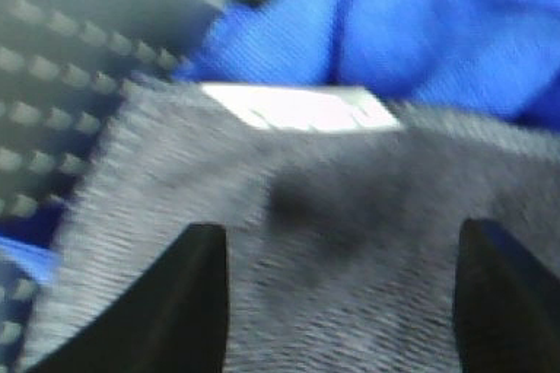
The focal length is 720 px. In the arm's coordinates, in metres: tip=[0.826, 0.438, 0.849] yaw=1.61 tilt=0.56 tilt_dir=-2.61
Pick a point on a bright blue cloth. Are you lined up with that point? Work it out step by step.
Bright blue cloth: pixel (486, 44)
Going straight down, the gripper lands at: (374, 256)
Offset right in the picture: about 0.022 m
Offset up in the picture: about 0.046 m
Picture right, in the arm's axes = (cos(yaw), sin(yaw)) = (cos(1.61), sin(1.61)) = (-0.039, 0.999)
Picture up, in the arm's axes = (-sin(yaw), cos(yaw)) = (-0.999, -0.039)
Move = offset right * picture right + offset up * picture up = 0.022 * (-0.039, 0.999) + 0.046 * (-0.999, -0.039) = (-0.047, 0.020) m
Target = tip + move = (0.826, 0.438) + (-0.047, 0.020) = (0.779, 0.458) m
Distance to move = sqrt((-0.047)^2 + 0.020^2) = 0.051 m
Lined up (within 0.02 m)? 0.051 >= 0.02, so no
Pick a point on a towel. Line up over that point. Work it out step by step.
Towel: pixel (356, 277)
Going straight down, the gripper lands at: (374, 256)
Offset right in the picture: about -0.004 m
Offset up in the picture: about -0.004 m
Picture right, in the arm's axes = (cos(yaw), sin(yaw)) = (cos(1.61), sin(1.61)) = (-0.039, 0.999)
Picture up, in the arm's axes = (-sin(yaw), cos(yaw)) = (-0.999, -0.039)
Move = offset right * picture right + offset up * picture up = -0.004 * (-0.039, 0.999) + (-0.004) * (-0.999, -0.039) = (0.004, -0.004) m
Target = tip + move = (0.826, 0.438) + (0.004, -0.004) = (0.830, 0.434) m
Distance to move = sqrt(0.004^2 + (-0.004)^2) = 0.006 m
Already lined up (within 0.02 m)? 0.006 < 0.02, so yes
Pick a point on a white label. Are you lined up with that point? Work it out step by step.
White label: pixel (299, 108)
Going straight down, the gripper lands at: (374, 256)
Offset right in the picture: about -0.015 m
Offset up in the picture: about 0.031 m
Picture right, in the arm's axes = (cos(yaw), sin(yaw)) = (cos(1.61), sin(1.61)) = (-0.039, 0.999)
Picture up, in the arm's axes = (-sin(yaw), cos(yaw)) = (-0.999, -0.039)
Move = offset right * picture right + offset up * picture up = -0.015 * (-0.039, 0.999) + 0.031 * (-0.999, -0.039) = (-0.030, -0.016) m
Target = tip + move = (0.826, 0.438) + (-0.030, -0.016) = (0.796, 0.422) m
Distance to move = sqrt((-0.030)^2 + (-0.016)^2) = 0.034 m
Lined up (within 0.02 m)? 0.034 >= 0.02, so no
